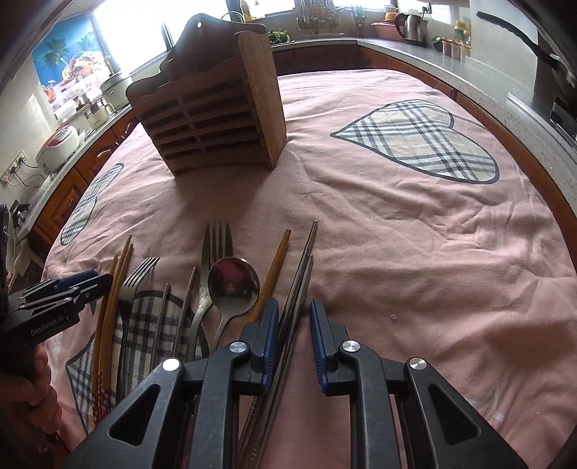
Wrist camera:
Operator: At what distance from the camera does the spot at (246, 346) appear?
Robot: 0.077 meters
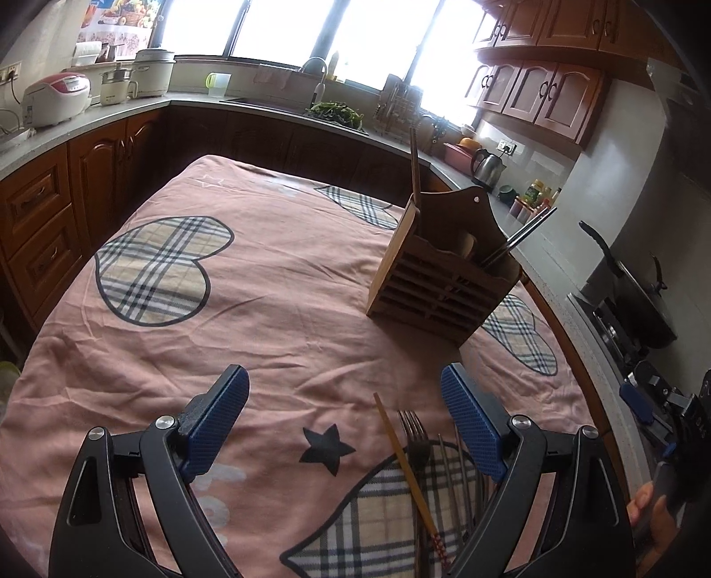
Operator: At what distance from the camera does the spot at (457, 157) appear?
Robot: 1.504 meters
